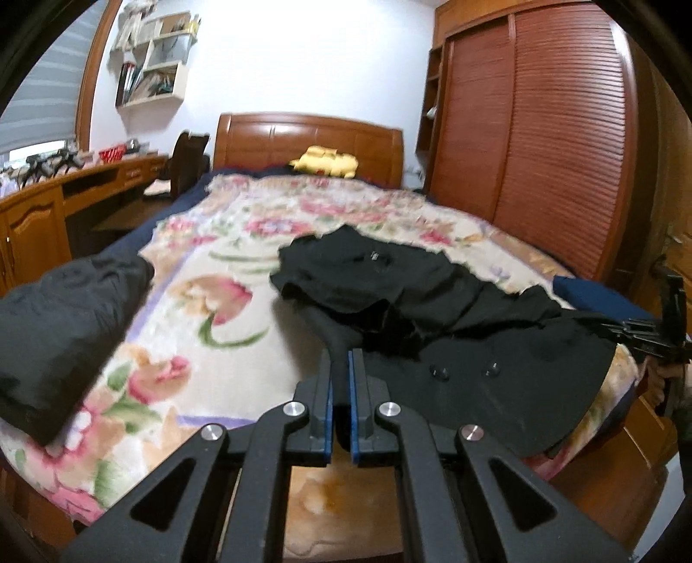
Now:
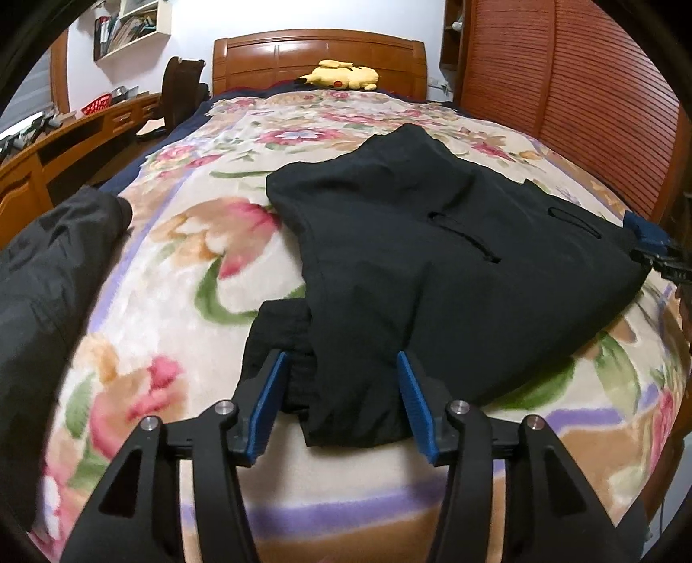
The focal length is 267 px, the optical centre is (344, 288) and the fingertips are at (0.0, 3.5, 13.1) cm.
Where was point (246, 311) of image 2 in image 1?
[226, 343]
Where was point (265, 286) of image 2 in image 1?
[238, 332]
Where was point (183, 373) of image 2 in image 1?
[190, 364]
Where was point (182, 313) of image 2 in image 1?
[190, 339]
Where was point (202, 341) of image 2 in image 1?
[202, 352]
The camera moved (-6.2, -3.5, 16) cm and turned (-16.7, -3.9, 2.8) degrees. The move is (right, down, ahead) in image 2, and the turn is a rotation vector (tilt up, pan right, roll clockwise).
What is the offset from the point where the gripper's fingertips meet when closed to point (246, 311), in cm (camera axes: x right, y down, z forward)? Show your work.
In image 1: (226, 343)
Lens distortion: too large to triangulate
Depth by eye ≈ 18.4 cm
Right of the camera ≈ -7.1 cm
Down from the camera ≈ 1.7 cm
From the fingertips = (right, down, depth) - fingertips = (-7.1, 1.7, 18.4) - (0.0, 3.5, 13.1) = (-7.1, -1.8, 5.3) cm
If I closed now, would that point be between the fingertips? no
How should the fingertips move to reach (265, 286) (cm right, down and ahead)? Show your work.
In image 1: (238, 332)
Lens distortion: too large to triangulate
Depth by eye ≈ 20.3 cm
Right of the camera ≈ -6.2 cm
Down from the camera ≈ -0.1 cm
From the fingertips = (right, down, depth) - fingertips = (-6.2, -0.1, 20.3) - (0.0, 3.5, 13.1) = (-6.2, -3.6, 7.2) cm
If I closed now, would that point be between the fingertips? no
